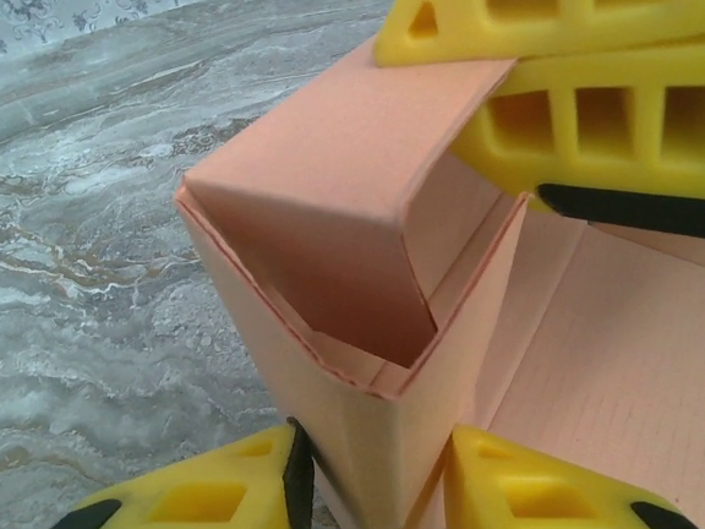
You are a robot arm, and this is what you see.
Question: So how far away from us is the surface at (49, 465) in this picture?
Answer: The surface at (49, 465) is at a depth of 14.4 centimeters.

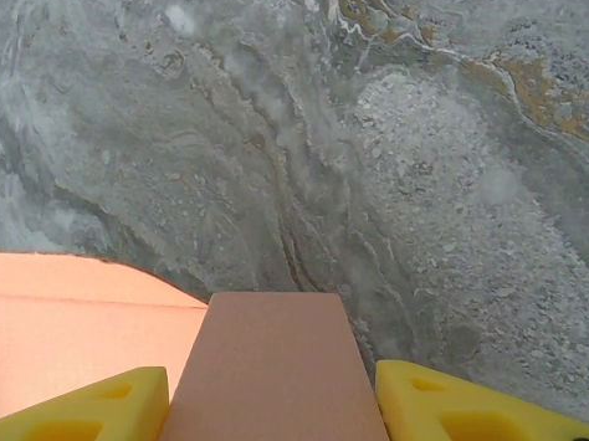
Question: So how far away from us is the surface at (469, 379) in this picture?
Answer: The surface at (469, 379) is at a depth of 17.2 centimeters.

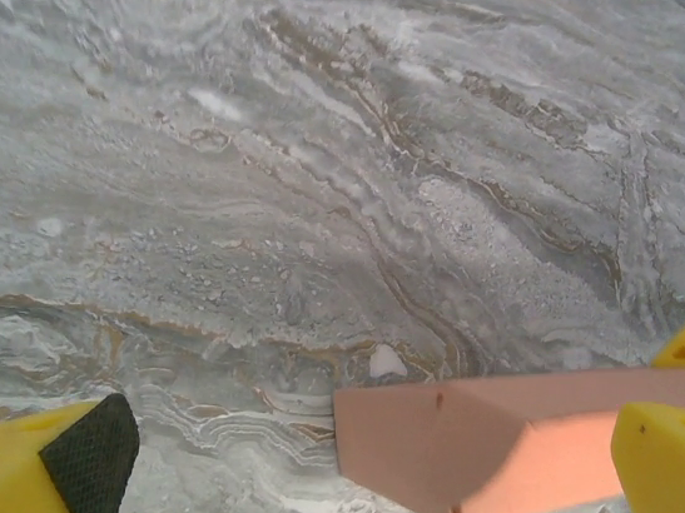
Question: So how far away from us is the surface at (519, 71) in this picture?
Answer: The surface at (519, 71) is at a depth of 40.5 centimeters.

